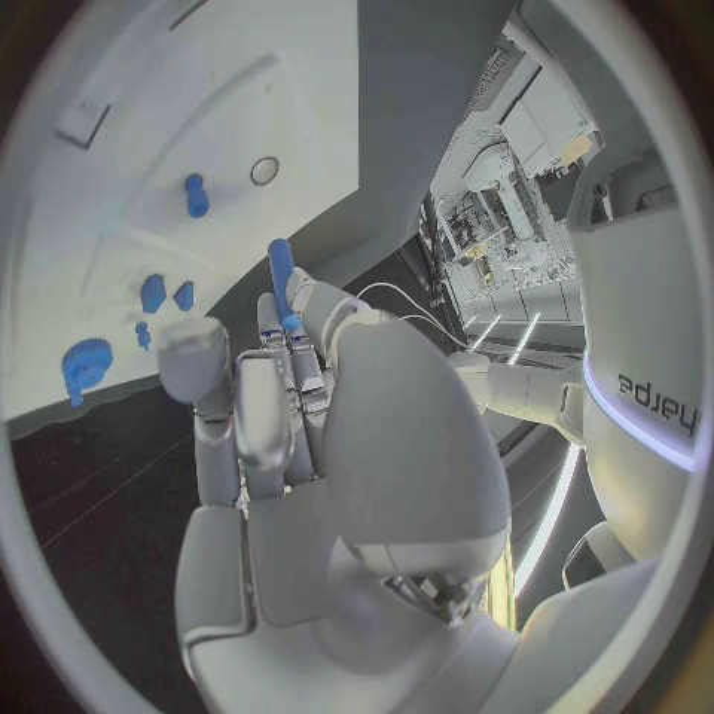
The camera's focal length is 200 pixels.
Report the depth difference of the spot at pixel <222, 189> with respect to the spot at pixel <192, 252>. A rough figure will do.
-27 mm
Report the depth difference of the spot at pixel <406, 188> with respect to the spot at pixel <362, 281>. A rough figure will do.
-384 mm
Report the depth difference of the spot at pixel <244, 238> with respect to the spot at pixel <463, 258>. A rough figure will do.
-2583 mm
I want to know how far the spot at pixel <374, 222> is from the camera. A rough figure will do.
337 mm
